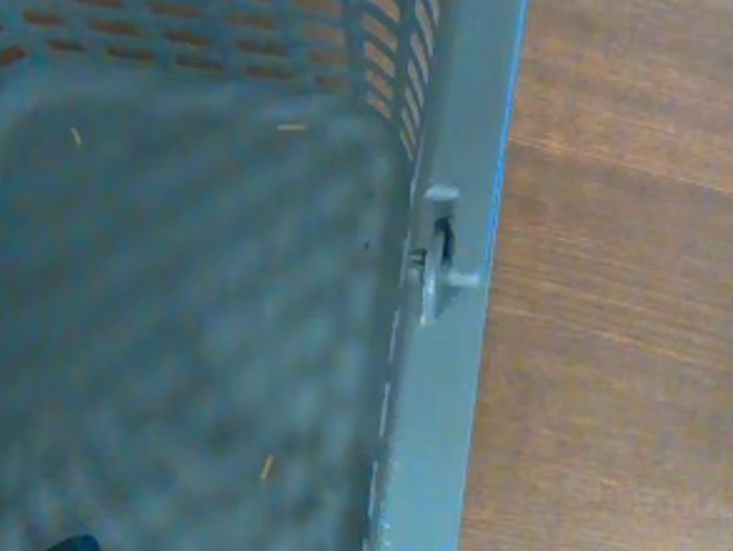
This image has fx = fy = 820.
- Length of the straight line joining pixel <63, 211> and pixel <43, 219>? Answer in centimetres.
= 1.1
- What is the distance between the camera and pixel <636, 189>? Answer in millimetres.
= 462
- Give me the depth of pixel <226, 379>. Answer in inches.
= 17.8
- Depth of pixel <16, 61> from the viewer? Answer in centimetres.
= 47.1
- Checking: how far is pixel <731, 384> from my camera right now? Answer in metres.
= 0.434
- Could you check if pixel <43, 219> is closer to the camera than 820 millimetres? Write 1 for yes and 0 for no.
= 1
